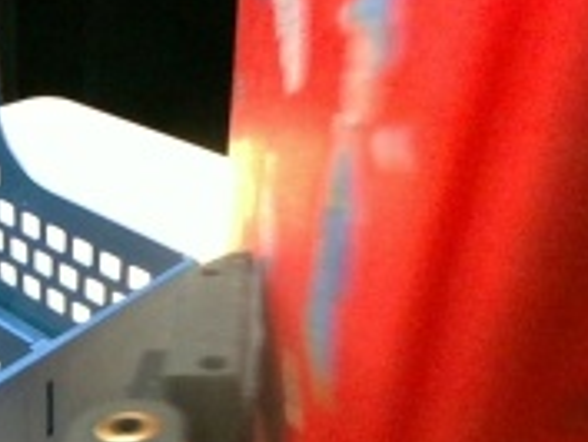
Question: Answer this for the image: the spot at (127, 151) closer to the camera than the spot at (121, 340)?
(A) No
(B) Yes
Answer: A

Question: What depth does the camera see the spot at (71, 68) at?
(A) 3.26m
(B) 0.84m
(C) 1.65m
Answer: C

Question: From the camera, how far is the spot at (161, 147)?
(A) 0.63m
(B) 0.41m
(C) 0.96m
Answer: A

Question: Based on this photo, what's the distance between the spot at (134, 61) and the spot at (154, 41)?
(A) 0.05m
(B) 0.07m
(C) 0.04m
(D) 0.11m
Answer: B

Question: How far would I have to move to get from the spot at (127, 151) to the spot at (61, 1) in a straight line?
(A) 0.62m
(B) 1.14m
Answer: B

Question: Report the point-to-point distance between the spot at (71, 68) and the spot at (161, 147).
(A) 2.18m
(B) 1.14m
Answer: B

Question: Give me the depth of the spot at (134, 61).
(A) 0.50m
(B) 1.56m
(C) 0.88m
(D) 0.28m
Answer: B

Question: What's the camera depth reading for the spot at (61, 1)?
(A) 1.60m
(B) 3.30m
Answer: A

